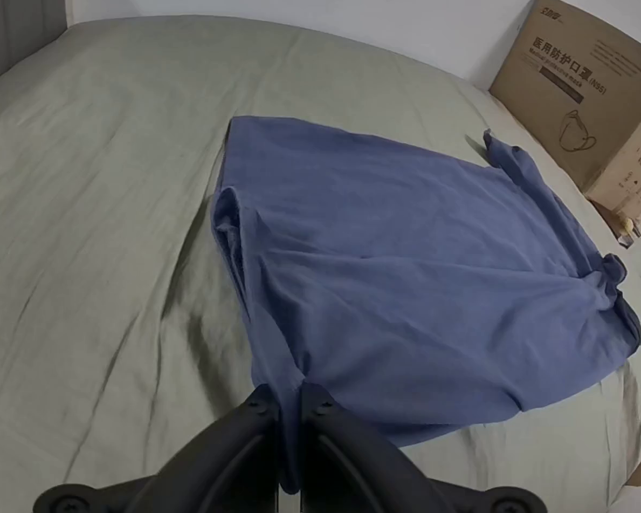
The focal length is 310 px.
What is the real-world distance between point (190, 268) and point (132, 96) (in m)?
0.296

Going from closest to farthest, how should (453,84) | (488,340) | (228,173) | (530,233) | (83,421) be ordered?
(83,421), (488,340), (228,173), (530,233), (453,84)

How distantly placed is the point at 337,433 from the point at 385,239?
0.216m

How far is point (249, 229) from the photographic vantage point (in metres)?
0.223

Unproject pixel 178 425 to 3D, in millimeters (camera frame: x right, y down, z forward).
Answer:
(-78, 97, 144)

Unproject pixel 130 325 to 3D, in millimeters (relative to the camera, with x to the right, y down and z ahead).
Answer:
(-121, 45, 168)

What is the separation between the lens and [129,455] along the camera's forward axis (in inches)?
4.87

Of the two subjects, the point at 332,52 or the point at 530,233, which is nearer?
the point at 530,233

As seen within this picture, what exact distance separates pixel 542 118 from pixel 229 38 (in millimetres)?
968

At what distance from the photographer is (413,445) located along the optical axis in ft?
0.579

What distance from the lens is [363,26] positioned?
0.794m

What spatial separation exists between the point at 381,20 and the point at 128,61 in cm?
77.9

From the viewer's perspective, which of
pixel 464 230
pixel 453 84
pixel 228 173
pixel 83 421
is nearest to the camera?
pixel 83 421

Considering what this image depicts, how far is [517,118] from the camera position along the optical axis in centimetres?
88.6

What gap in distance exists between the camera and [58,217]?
191mm

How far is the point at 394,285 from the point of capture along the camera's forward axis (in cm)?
23.9

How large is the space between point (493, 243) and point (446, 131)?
27.5cm

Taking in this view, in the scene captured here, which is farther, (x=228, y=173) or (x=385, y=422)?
(x=228, y=173)

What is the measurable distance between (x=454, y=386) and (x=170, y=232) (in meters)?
0.243

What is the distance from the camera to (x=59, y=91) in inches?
11.74

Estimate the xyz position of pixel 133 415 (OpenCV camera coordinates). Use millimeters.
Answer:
(-105, 92, 138)

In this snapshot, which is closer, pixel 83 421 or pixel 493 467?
pixel 83 421

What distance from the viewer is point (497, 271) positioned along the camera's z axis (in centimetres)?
28.7
